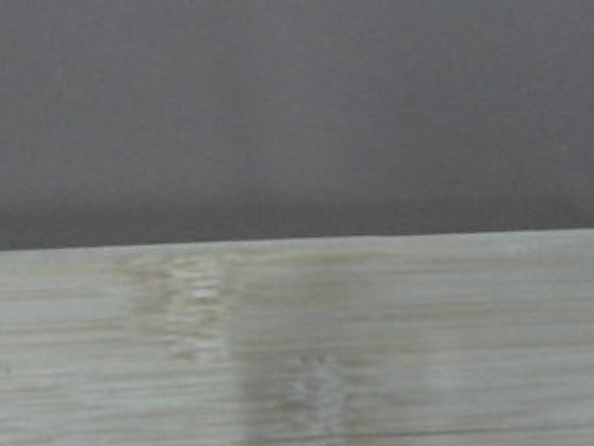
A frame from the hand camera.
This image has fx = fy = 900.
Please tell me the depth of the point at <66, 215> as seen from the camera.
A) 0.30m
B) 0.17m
B)
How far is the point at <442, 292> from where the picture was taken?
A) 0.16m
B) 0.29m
A)
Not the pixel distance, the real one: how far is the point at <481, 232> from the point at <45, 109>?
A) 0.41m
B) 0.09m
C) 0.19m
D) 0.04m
B)
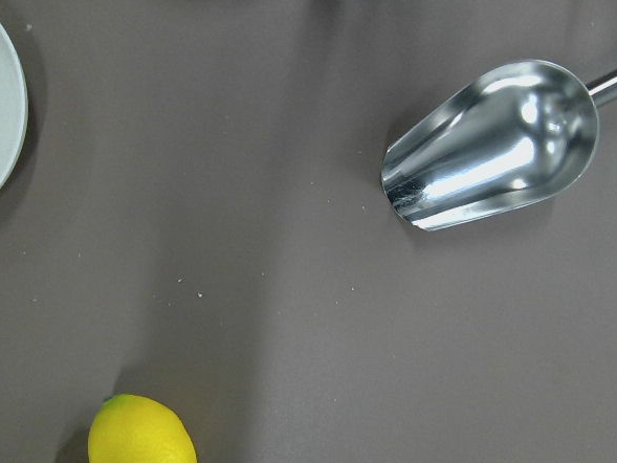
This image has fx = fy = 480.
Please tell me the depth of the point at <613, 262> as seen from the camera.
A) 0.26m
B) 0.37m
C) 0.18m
B)
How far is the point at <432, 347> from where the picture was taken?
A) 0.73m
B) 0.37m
B)
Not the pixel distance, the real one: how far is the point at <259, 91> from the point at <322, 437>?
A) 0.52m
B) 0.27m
B)
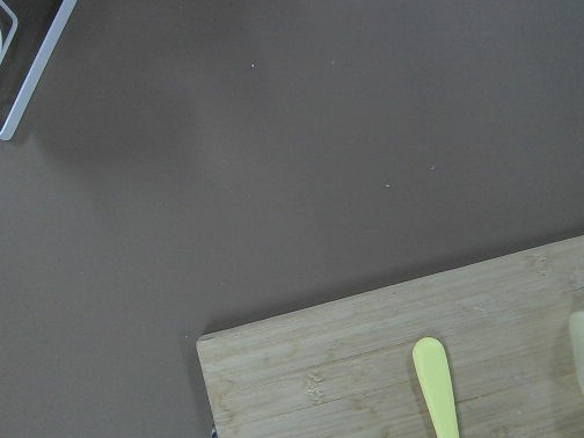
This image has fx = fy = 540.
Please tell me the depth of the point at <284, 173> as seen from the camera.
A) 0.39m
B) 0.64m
A)
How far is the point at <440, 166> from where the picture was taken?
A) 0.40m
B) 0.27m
A)
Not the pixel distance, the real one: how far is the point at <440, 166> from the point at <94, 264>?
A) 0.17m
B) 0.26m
B)
